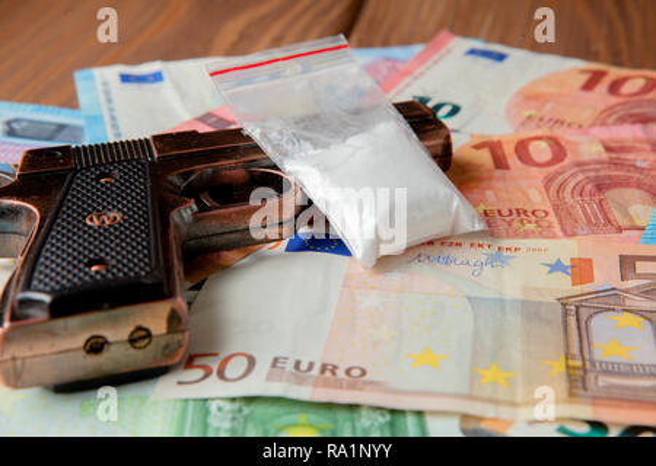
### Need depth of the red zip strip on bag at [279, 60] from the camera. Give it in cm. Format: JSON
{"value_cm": 27.7}

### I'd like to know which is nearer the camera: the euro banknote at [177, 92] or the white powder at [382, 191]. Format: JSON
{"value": "white powder"}

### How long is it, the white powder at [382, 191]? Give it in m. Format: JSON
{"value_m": 0.044}

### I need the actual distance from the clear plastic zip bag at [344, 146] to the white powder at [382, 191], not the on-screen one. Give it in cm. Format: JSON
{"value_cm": 1.7}

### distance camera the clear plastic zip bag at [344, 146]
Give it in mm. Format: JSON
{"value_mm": 255}

